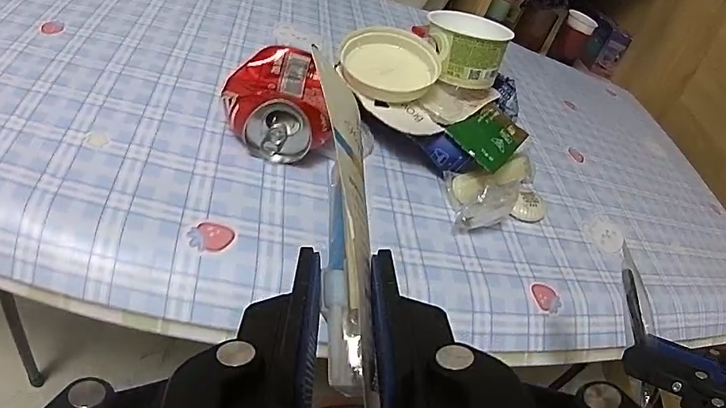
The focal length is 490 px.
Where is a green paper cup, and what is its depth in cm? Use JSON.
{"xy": [469, 46], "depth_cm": 42.9}
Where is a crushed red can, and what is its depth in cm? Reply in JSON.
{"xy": [275, 101], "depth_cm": 34.7}
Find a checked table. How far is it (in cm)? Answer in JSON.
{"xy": [29, 101], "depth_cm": 33.3}
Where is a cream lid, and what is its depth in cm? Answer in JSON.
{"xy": [390, 62], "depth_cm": 45.2}
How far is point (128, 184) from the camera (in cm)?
30.9
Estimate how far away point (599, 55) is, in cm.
96.2
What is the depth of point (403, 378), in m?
0.073
